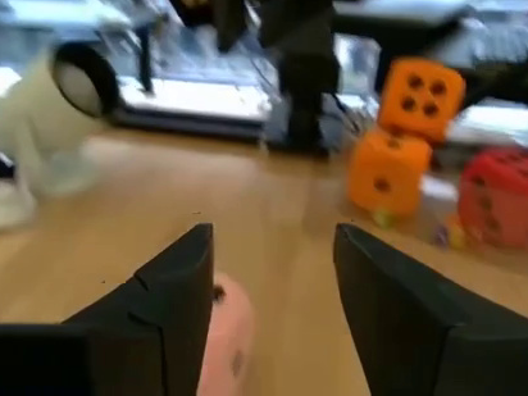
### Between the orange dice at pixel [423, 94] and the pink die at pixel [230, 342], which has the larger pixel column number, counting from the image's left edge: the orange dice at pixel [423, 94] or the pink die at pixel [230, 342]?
the orange dice

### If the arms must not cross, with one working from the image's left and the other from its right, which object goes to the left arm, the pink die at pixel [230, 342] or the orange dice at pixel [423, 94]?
the pink die

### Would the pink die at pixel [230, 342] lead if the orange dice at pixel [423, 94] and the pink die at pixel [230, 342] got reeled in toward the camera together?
yes

